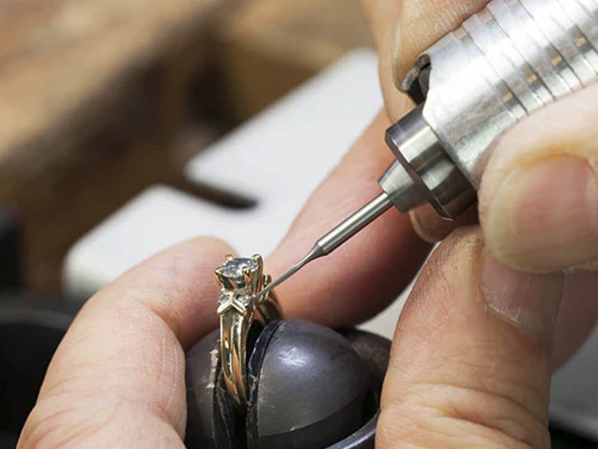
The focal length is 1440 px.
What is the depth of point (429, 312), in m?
0.186
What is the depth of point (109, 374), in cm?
18.7
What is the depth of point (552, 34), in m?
0.165
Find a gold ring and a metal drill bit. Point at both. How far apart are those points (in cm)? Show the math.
Gold ring: pixel (241, 317), depth: about 18.4 cm
Metal drill bit: pixel (336, 236), depth: about 18.5 cm
Offset across the image: about 1.6 cm
Depth offset = 18.5 - 18.4 = 0.1 cm
Distance = sqrt(offset across the image^2 + depth offset^2) = sqrt(1.6^2 + 0.1^2) = 1.6 cm
